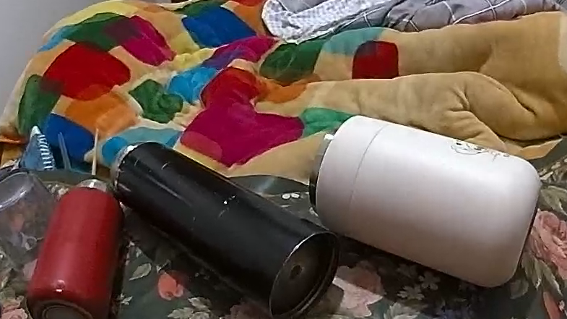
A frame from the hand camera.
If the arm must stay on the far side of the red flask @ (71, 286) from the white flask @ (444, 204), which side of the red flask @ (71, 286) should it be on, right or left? left
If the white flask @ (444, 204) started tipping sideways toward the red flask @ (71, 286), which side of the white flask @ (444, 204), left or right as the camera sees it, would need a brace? left
